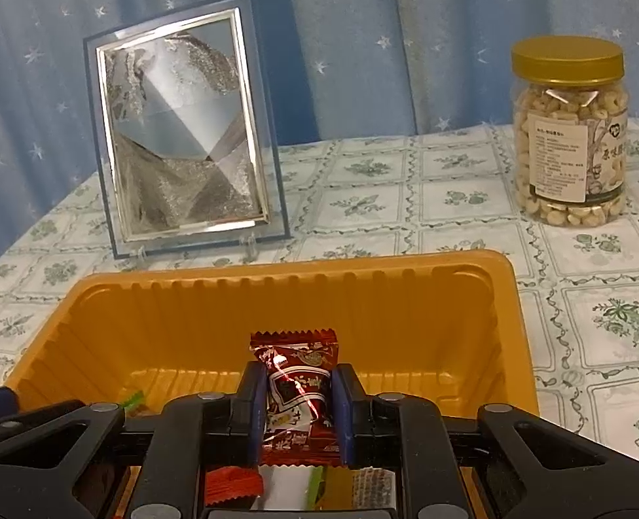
depth reading for pixel (564, 327):
27.7 centimetres.
distance camera to pixel (101, 265):
45.6 centimetres.
closest to lens, pixel (27, 456) or pixel (332, 108):
Pixel (27, 456).
pixel (279, 77) depth value:
61.3 centimetres.
front-most of pixel (564, 387), pixel (459, 201):
Pixel (564, 387).
